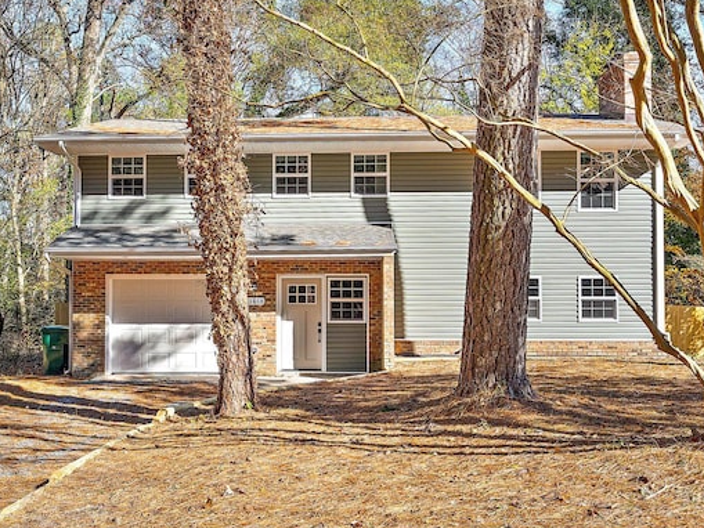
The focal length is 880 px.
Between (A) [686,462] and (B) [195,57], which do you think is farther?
(B) [195,57]

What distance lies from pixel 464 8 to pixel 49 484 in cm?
612

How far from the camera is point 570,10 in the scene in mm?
30281

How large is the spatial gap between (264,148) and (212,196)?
8.15 metres

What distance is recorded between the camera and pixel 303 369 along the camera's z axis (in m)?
17.8

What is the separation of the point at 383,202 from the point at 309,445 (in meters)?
10.9

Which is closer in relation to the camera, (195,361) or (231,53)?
(231,53)

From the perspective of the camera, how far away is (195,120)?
34.8 ft

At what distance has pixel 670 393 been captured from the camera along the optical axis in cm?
1108

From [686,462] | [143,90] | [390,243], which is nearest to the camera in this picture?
[686,462]

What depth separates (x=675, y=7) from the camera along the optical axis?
2759 centimetres

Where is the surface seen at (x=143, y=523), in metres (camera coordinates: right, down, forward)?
(-1.48, 1.84, 6.24)

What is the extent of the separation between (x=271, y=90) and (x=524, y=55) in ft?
47.8

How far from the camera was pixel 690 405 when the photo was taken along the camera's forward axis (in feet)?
31.7

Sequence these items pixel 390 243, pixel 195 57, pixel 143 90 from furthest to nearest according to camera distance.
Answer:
pixel 143 90, pixel 390 243, pixel 195 57

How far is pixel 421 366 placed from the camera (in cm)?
1679

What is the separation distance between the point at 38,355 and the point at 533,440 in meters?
19.3

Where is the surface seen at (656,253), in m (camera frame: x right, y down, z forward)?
(6.47, -0.22, 18.75)

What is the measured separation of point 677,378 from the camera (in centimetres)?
1337

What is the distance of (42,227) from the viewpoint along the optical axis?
26.9 metres

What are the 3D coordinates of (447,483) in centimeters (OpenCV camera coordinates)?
(72, 164, 661)

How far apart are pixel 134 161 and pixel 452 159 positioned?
22.3 ft

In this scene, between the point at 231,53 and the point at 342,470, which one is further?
the point at 231,53
